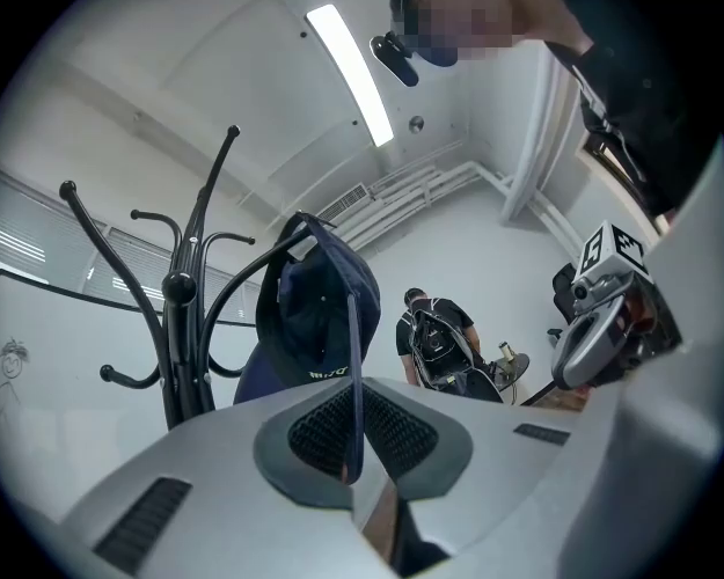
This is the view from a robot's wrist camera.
* **the spot at (289, 214) depth value:** 6.8 ft
* **the spot at (394, 266) depth (from camera):** 7.4 ft
* **distance the spot at (246, 169) to the spot at (289, 214):** 2.5 ft
* **line length the spot at (403, 279) to the spot at (394, 266):** 0.7 ft
* **depth reading for the spot at (270, 210):** 6.4 ft
* **distance camera to the spot at (403, 279):** 7.1 ft
* **deeper of the spot at (400, 288) and the spot at (364, 413):** the spot at (400, 288)
* **depth reading for the spot at (246, 169):** 4.6 ft
